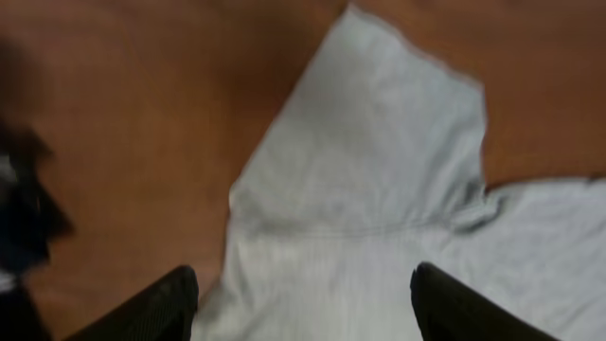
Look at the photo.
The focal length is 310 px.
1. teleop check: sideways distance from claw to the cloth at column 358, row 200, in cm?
right: 5 cm
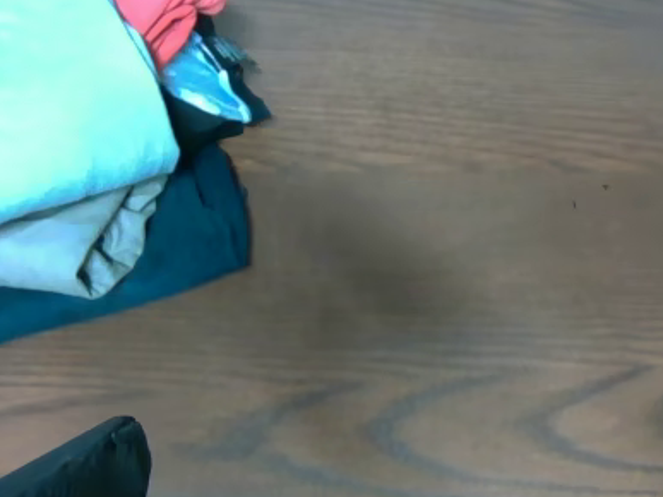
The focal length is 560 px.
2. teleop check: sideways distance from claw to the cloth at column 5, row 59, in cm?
left: 23 cm
